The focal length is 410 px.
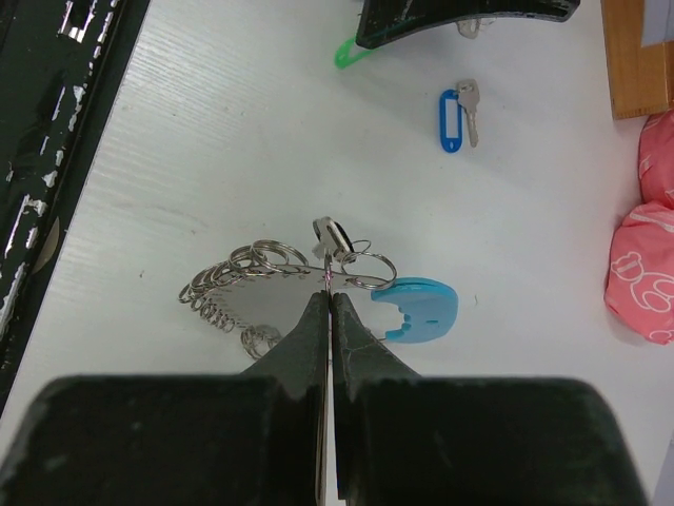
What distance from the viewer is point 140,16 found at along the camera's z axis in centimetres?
23.1

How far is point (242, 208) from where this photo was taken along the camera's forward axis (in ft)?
0.875

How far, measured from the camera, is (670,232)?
0.374m

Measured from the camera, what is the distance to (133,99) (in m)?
0.234

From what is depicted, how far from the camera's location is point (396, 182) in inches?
12.26

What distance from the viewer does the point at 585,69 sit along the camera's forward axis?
14.96 inches

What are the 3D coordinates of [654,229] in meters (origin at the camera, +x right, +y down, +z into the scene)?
(0.300, -0.024, 0.384)

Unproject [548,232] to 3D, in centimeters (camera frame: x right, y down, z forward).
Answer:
(19.9, -2.1, 38.5)

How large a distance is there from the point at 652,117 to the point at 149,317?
0.505 m

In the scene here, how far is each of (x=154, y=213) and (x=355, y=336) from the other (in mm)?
190

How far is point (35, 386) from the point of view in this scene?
0.760 ft

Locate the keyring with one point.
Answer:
[263, 257]

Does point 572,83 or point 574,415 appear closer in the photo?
point 574,415

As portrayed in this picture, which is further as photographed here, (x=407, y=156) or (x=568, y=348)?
(x=568, y=348)

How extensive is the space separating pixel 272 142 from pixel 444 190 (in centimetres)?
14.5

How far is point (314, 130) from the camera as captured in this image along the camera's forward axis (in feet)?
0.919

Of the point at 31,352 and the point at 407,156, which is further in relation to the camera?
the point at 407,156

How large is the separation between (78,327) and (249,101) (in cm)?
17.0
